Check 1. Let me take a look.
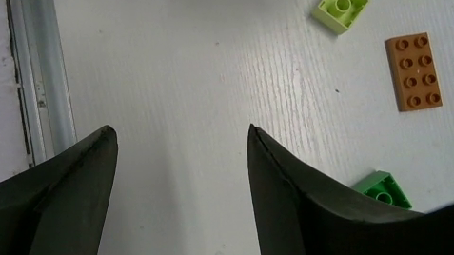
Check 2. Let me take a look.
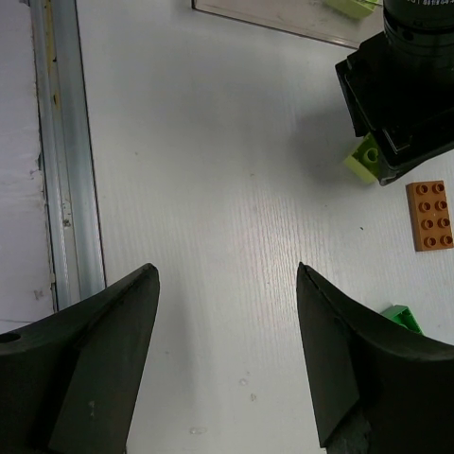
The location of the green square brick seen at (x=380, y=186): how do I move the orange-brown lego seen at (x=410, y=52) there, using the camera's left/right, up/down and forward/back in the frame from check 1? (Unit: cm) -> 3.3 left; 10.8 down; 1.5 back
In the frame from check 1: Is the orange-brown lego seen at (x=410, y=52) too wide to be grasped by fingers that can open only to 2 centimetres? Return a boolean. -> true
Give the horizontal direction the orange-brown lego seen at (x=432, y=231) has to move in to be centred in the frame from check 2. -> left
